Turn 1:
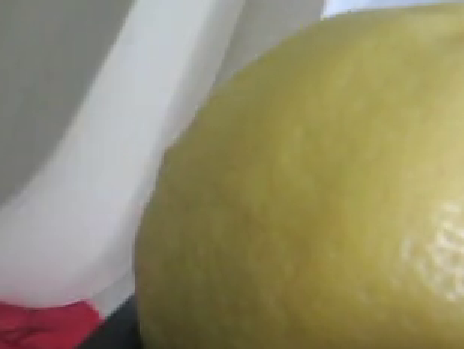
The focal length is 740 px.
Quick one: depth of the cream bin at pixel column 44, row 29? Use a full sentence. The distance between the lens and the cream bin at pixel column 44, row 29 is 38.0 centimetres.
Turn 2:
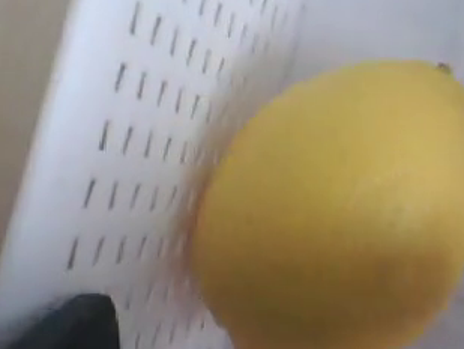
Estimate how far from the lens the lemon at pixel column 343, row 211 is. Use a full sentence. From where the picture was taken, the lemon at pixel column 343, row 211 is about 13.2 centimetres away.
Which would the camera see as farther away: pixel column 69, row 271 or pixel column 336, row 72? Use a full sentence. Given pixel column 69, row 271 and pixel column 336, row 72, the farther one from the lens is pixel column 336, row 72.
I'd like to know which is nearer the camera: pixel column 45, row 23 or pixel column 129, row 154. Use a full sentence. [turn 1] Between pixel column 45, row 23 and pixel column 129, row 154, the one that comes first in depth is pixel column 129, row 154.
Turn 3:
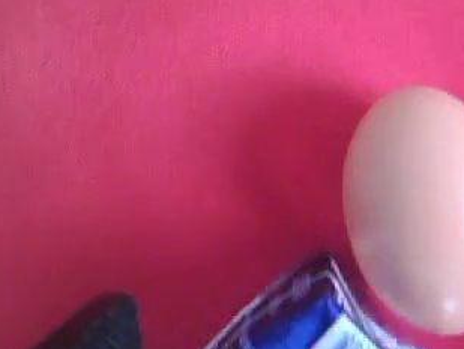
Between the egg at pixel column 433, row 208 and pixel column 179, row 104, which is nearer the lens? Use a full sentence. Of pixel column 179, row 104 and the egg at pixel column 433, row 208, nearest the camera position is the egg at pixel column 433, row 208.
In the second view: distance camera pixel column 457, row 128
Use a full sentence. The photo places pixel column 457, row 128 at a depth of 13.8 centimetres.
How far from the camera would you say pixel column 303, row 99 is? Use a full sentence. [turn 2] The range from the camera to pixel column 303, row 99 is 15.0 centimetres.
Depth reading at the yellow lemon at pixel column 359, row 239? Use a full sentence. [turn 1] The z-distance from the camera to the yellow lemon at pixel column 359, row 239 is 8.3 centimetres.
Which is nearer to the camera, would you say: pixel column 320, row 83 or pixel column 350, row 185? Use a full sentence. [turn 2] Looking at pixel column 320, row 83 and pixel column 350, row 185, the camera sits closer to pixel column 350, row 185.
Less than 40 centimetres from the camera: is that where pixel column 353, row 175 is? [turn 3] Yes
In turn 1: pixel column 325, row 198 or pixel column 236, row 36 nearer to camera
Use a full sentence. Out of pixel column 325, row 198 and pixel column 236, row 36, closest to the camera is pixel column 325, row 198.
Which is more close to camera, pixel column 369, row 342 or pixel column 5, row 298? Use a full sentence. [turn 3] Out of pixel column 369, row 342 and pixel column 5, row 298, closest to the camera is pixel column 369, row 342.
